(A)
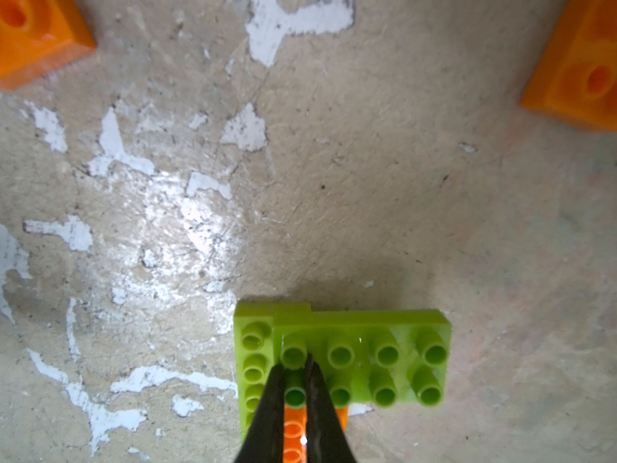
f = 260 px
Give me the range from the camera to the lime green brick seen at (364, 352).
9.3 cm
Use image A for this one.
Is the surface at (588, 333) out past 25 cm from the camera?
Nope
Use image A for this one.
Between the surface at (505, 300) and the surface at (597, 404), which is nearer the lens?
The surface at (505, 300)
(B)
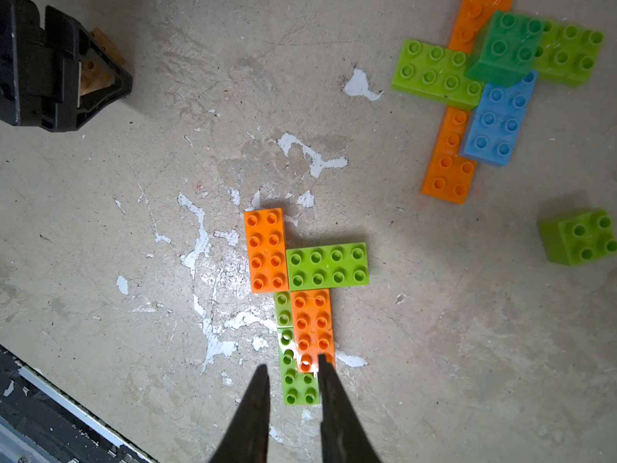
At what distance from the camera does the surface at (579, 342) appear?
22.0 cm
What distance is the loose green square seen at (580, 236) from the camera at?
19.4 cm
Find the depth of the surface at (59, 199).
23.8 cm
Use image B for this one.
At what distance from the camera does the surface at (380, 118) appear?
21.9 cm
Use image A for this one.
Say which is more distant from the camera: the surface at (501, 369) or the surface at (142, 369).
The surface at (501, 369)
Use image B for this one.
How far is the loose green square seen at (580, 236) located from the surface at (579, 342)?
8.7 cm
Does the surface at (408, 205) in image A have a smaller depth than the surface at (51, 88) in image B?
Yep
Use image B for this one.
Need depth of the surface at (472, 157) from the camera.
20.2 cm
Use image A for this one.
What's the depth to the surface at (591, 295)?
12.8 cm
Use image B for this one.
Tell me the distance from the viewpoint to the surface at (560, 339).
22.1 cm
